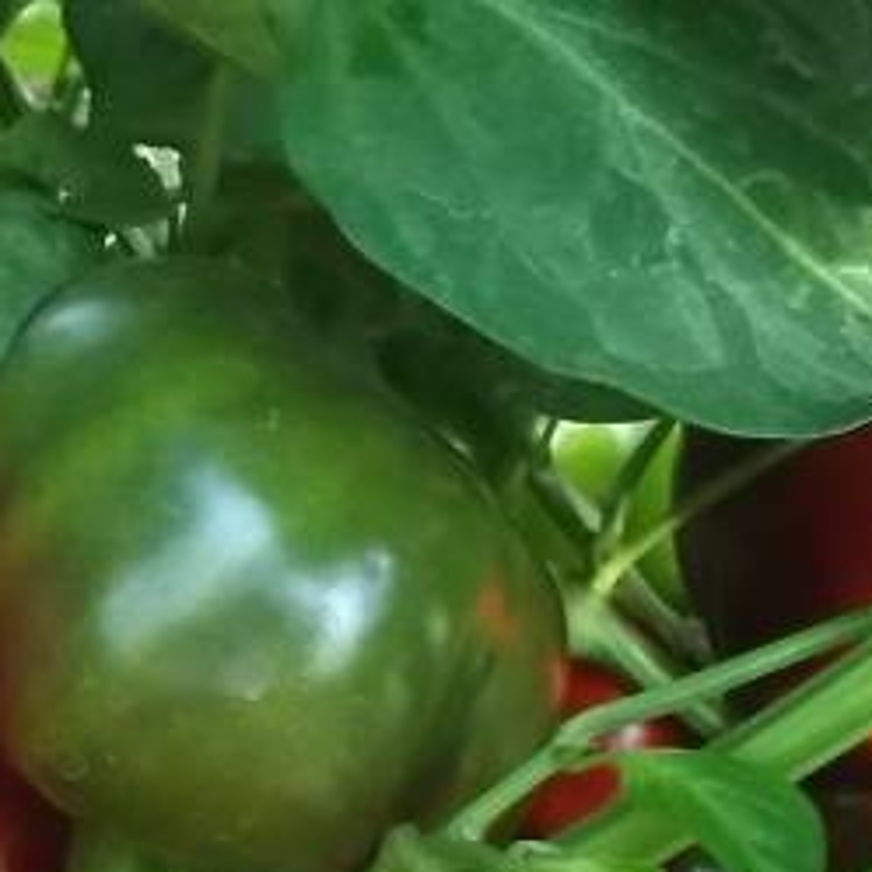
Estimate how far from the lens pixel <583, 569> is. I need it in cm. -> 61.3
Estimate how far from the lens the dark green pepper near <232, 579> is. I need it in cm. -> 52.3
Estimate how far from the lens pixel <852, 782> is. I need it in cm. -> 61.1
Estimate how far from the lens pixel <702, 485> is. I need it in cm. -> 61.4
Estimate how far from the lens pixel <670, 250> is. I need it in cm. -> 50.3
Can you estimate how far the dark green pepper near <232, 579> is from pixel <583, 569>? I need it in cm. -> 10.4
